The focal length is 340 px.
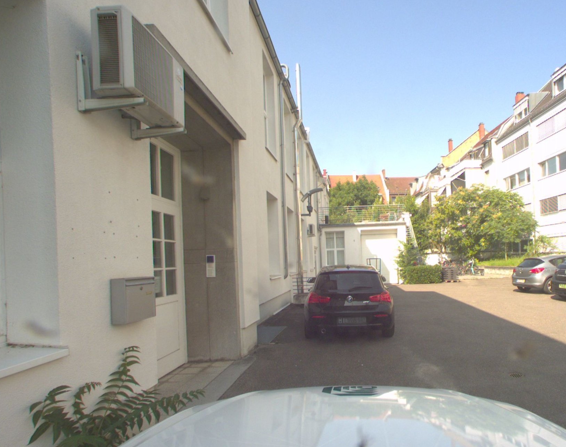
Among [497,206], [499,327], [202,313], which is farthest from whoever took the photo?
[497,206]

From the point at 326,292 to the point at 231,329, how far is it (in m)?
1.76

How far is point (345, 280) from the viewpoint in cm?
611

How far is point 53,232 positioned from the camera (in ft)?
7.83

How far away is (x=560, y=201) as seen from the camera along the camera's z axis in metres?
22.2

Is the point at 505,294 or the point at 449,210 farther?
the point at 449,210

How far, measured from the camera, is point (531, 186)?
25.8m

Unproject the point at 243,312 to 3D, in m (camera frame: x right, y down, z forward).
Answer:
(-0.61, 1.42, 5.48)

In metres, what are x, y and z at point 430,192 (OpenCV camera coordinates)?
(21.01, -4.52, 45.61)

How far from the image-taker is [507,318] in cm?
707

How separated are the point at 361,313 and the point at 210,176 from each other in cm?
338

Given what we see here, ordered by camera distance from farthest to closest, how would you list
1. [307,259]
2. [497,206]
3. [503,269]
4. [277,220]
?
[497,206], [503,269], [307,259], [277,220]

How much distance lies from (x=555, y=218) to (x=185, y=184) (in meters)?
28.4

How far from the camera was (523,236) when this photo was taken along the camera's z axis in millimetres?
26645

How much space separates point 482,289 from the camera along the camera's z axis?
540 inches

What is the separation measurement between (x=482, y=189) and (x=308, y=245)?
18.8 meters

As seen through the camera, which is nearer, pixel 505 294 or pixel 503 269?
pixel 505 294

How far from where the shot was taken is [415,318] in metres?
7.74

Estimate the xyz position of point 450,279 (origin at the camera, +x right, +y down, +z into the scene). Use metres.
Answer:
(10.06, 3.23, 18.58)

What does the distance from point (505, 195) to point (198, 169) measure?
1105 inches

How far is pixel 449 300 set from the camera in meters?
10.5

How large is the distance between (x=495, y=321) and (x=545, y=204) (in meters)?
24.8

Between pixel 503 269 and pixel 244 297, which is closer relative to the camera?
pixel 244 297
